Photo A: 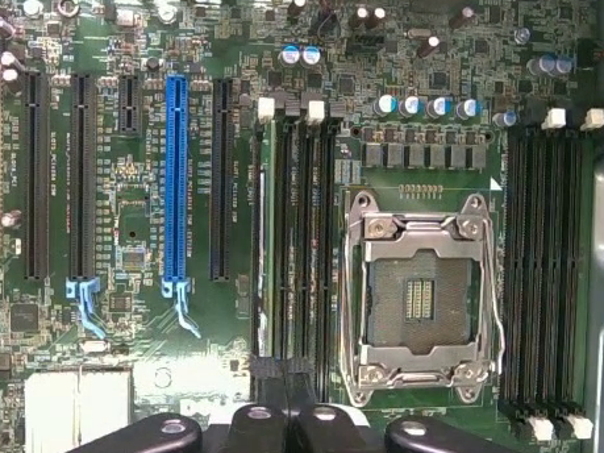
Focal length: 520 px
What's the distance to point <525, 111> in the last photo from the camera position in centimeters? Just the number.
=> 26.2
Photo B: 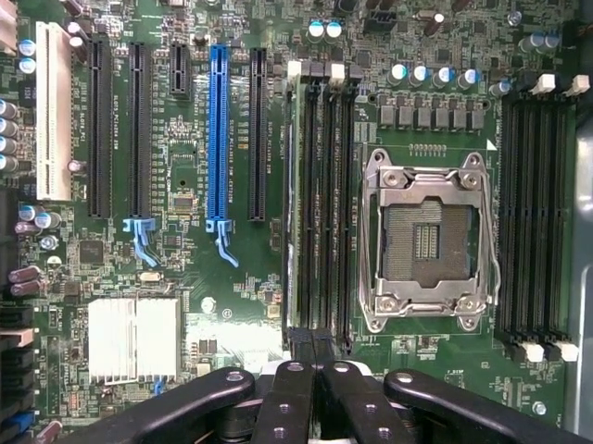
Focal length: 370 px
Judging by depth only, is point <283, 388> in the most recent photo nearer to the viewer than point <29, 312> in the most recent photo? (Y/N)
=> Y.
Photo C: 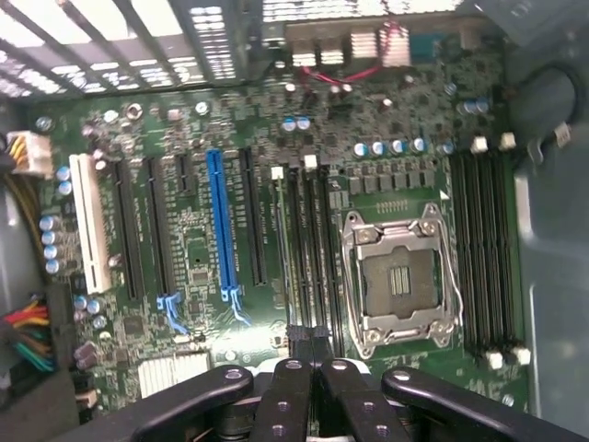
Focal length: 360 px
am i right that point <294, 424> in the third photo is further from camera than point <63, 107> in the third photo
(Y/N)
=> N.
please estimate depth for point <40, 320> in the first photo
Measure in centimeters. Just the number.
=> 22.5
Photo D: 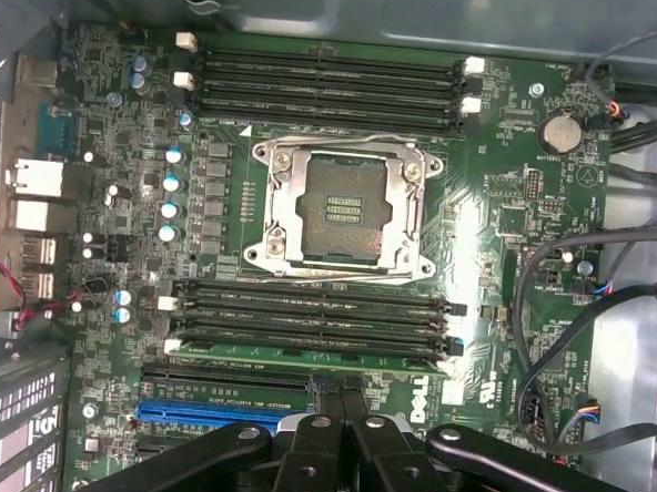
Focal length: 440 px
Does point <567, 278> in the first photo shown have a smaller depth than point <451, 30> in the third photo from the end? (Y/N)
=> N.
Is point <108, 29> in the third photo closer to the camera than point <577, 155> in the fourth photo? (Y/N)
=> Y.
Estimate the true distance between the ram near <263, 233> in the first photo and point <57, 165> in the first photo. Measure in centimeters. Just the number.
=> 9.7
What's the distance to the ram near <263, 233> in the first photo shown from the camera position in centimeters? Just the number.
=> 23.2
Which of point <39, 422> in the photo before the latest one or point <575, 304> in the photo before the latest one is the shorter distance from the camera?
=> point <39, 422> in the photo before the latest one
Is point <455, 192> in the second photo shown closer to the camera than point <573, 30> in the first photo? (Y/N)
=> Y.
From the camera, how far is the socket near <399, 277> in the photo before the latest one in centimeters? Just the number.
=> 25.2
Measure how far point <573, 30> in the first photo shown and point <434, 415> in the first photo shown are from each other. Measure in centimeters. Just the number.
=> 20.4
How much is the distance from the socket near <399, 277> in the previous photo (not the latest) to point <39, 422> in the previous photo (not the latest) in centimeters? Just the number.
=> 22.5
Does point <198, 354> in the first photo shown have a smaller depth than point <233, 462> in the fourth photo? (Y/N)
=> N.
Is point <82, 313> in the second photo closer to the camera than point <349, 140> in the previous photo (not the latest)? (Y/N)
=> Y.
